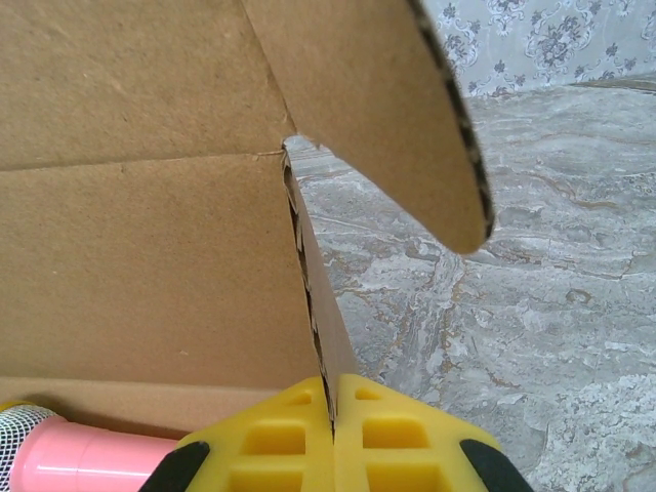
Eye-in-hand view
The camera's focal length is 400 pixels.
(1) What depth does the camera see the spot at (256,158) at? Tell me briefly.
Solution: The depth of the spot at (256,158) is 7.0 centimeters.
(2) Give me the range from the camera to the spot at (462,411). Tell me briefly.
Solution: From where the picture was taken, the spot at (462,411) is about 22.0 centimeters away.
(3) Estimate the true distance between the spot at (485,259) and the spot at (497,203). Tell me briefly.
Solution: As the crow flies, the spot at (485,259) to the spot at (497,203) is 6.1 centimeters.
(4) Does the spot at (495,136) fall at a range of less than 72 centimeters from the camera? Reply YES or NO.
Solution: YES
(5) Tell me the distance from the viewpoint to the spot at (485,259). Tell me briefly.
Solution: The z-distance from the camera to the spot at (485,259) is 28.6 centimeters.
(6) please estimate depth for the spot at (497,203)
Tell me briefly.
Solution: The distance between the lens and the spot at (497,203) is 32.1 centimeters.
